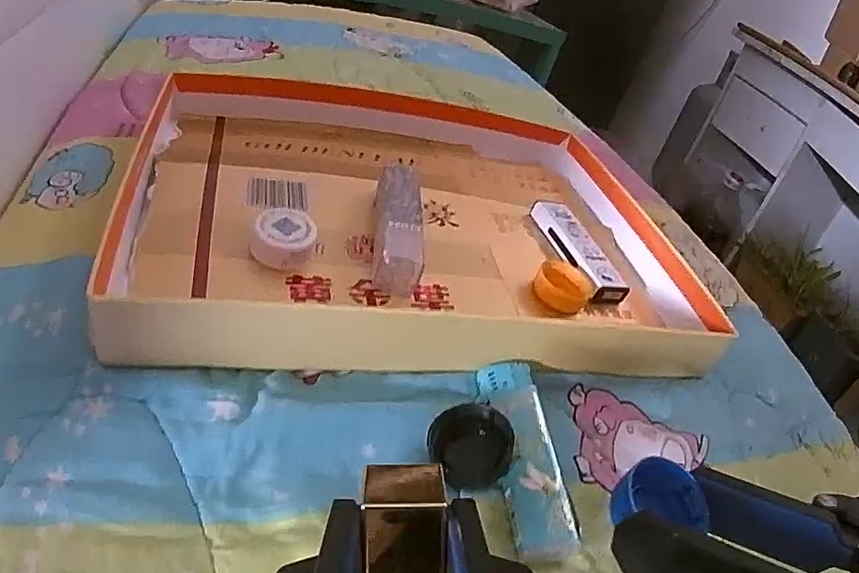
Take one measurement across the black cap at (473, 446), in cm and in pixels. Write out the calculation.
True size ≈ 3.0 cm
Opposite edges: (428, 446), (514, 446)
Apparent size = 514 - 428 = 86 px
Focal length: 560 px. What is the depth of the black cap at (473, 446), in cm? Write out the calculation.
Distance = focal length · true size / apparent size = 560 · 3.0 / 86 = 19.5 cm
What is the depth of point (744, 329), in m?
0.336
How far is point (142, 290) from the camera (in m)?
0.212
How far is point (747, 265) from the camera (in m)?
1.247
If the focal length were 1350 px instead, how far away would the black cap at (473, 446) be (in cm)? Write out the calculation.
Distance = focal length · true size / apparent size = 1350 · 3.0 / 86 = 47.1 cm
